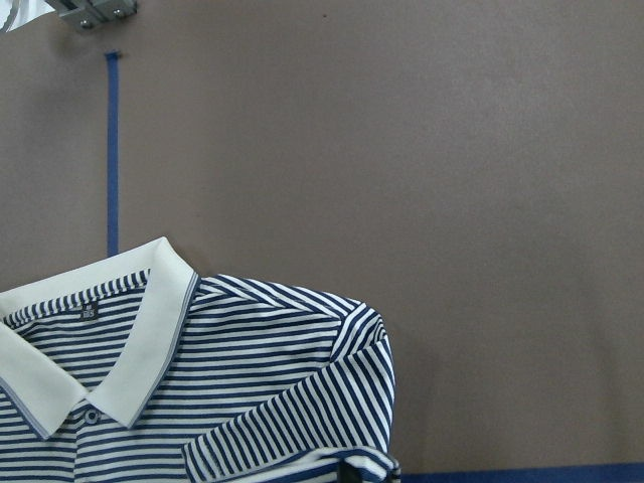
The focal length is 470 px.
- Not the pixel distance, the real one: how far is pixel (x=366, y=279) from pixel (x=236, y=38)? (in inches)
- Around 8.6 inches
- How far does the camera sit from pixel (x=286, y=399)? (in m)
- Around 0.293 metres
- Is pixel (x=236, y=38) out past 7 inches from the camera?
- Yes
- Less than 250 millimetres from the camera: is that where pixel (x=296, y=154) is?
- No
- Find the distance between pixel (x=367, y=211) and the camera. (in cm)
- Around 31.3 centimetres
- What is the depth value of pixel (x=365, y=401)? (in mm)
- Around 274 millimetres
